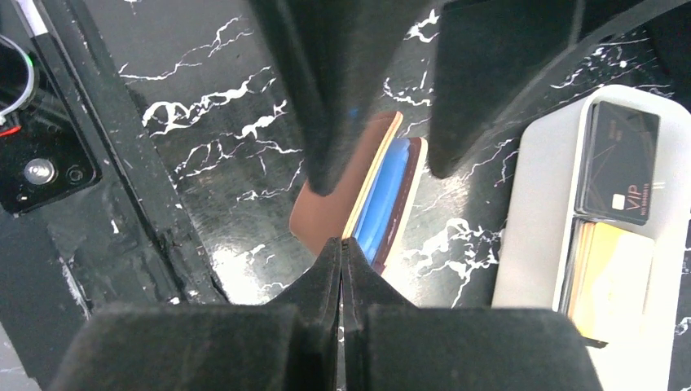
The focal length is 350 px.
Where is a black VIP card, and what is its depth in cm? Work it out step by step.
Position in the image: (620, 142)
Opposite edges: (611, 218), (626, 107)
Span in the image = √((626 − 611)² + (218 − 107)²) = 112 px
Physical span ≈ 8.7 cm
Distance = focal length × physical span / span in the image = 350 × 8.7 / 112 = 27.2 cm
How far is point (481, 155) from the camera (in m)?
0.329
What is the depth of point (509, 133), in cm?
33.5
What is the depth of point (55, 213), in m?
0.275
